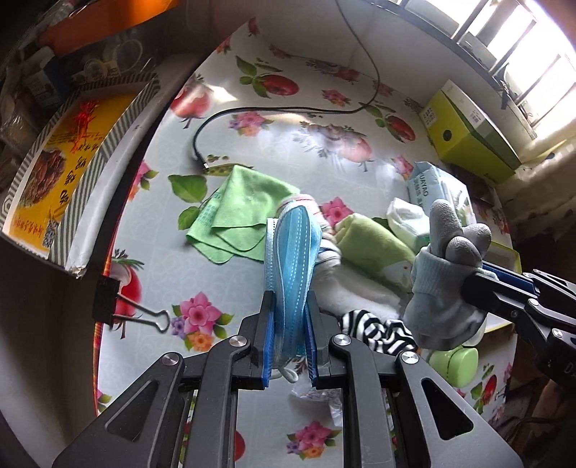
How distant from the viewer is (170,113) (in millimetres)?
216

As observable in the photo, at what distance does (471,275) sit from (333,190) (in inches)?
7.60

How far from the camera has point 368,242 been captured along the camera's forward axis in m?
0.19

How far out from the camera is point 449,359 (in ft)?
0.59

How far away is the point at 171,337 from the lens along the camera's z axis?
0.579 ft

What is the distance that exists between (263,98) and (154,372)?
36.0 centimetres

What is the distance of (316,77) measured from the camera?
1.148 feet

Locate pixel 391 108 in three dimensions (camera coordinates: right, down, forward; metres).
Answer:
(0.225, -0.287, 0.373)

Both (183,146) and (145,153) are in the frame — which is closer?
(145,153)

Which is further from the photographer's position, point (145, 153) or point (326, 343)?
point (145, 153)

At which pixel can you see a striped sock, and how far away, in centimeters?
(374, 329), 17.2 centimeters

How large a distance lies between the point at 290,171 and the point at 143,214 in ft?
0.58

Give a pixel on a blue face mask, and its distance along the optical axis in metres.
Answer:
[292, 259], 0.102 metres

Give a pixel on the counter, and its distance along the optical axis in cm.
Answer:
[252, 90], 29.3 cm

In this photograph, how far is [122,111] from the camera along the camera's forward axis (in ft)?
0.80

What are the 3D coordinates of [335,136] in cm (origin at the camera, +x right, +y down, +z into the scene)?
(7.2, -15.4, 29.4)

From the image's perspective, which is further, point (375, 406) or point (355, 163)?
point (355, 163)

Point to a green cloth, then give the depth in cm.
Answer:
(241,212), 22.4 cm

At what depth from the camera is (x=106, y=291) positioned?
171 mm

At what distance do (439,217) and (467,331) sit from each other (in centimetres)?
7.8

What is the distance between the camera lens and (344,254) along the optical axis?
0.691 ft
